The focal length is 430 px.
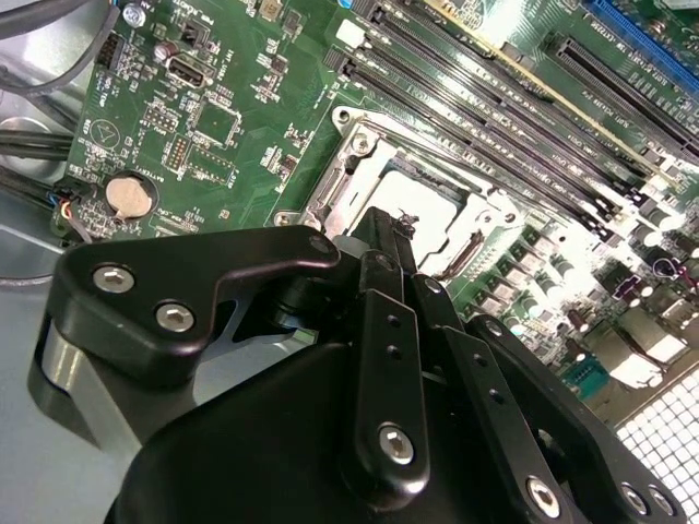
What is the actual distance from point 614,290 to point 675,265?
2.9cm

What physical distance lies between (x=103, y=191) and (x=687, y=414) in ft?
0.983

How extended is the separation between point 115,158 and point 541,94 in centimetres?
18.5

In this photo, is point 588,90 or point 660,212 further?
point 660,212

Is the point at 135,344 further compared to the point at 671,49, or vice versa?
the point at 671,49

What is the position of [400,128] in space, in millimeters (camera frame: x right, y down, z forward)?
(22, -56, 185)

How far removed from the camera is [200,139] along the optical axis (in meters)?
0.187

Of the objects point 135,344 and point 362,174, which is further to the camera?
point 362,174

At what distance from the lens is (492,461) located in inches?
2.73

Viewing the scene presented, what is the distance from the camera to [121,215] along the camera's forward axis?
0.198 metres

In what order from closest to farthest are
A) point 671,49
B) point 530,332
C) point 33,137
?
point 671,49 < point 33,137 < point 530,332

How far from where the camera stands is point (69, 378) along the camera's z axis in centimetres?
7.2

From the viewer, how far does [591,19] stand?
16.8cm

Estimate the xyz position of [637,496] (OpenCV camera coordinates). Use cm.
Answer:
(5.3, 4.3, 7.8)

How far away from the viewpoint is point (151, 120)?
18.3 cm

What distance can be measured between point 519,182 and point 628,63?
62 millimetres

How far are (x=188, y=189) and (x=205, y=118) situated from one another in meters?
0.034

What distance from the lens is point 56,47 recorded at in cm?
18.1

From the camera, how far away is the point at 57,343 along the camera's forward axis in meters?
0.071

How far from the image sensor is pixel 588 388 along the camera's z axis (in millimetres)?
258

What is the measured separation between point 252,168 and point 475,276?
0.124 meters

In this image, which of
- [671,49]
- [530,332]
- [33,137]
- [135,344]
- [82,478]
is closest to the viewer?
[135,344]

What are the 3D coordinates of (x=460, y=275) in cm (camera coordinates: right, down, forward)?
(5.9, 0.8, 22.6)
